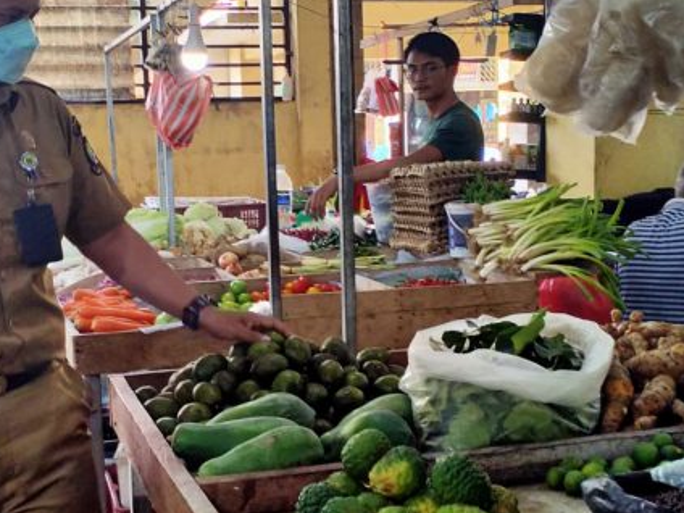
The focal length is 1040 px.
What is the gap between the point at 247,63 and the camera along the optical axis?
39.6ft

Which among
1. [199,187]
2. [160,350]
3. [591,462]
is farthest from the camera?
[199,187]

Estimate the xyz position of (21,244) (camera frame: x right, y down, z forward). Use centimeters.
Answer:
(-72, -3, 232)

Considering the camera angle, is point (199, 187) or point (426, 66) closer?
point (426, 66)

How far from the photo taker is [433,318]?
4.16 m

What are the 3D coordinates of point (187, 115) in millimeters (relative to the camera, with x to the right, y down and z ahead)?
(-875, -800, 5873)

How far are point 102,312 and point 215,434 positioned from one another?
217 cm

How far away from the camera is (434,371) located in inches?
91.5

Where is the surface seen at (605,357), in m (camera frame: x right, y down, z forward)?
(0.60, 0.23, 2.40)

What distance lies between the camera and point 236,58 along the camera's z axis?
12.4m

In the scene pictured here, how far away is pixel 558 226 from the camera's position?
4.51m

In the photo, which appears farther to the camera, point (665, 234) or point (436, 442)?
point (665, 234)

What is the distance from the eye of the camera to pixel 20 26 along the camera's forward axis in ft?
7.40

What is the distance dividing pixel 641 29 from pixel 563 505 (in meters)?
1.50

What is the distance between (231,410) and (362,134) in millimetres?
8989

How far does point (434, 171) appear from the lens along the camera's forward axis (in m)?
5.09

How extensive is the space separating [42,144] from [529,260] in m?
2.45

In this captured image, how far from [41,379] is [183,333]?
59.4 inches

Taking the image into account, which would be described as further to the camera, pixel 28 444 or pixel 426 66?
pixel 426 66

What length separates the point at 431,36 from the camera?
569 cm

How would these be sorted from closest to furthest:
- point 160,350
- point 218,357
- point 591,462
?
point 591,462
point 218,357
point 160,350

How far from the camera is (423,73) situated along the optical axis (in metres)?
5.64

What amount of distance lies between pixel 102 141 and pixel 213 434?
9.62 m
